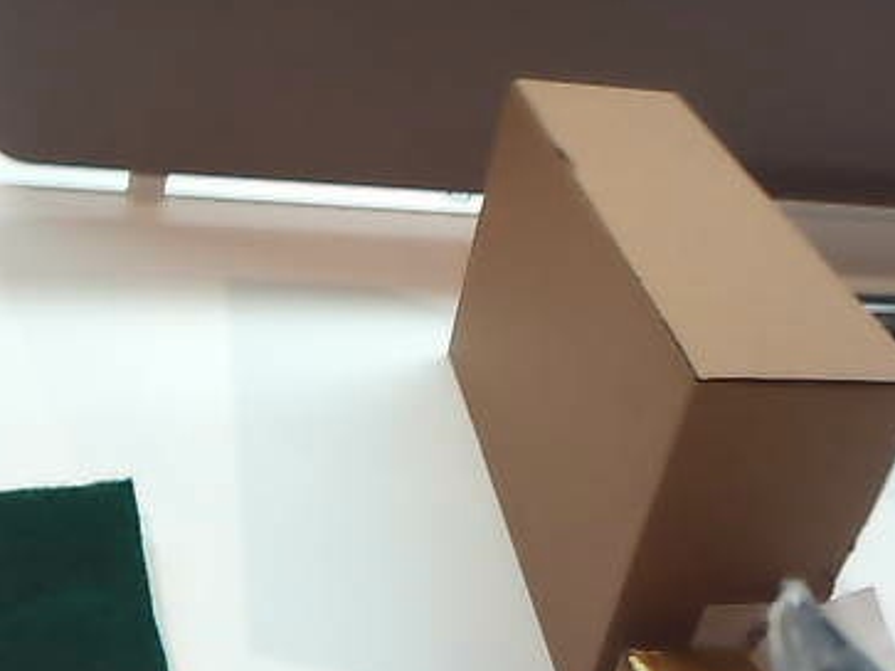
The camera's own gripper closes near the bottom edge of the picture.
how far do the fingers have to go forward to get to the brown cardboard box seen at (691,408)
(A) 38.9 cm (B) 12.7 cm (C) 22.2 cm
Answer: (C) 22.2 cm
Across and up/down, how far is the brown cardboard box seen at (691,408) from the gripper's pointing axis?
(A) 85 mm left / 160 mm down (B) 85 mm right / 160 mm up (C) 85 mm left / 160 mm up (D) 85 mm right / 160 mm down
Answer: (D) 85 mm right / 160 mm down
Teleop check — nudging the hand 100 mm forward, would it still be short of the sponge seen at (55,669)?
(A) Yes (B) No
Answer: (A) Yes
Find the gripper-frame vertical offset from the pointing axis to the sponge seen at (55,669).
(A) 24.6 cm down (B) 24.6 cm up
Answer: (A) 24.6 cm down
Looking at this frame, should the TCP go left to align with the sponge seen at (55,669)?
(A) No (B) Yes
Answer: (B) Yes
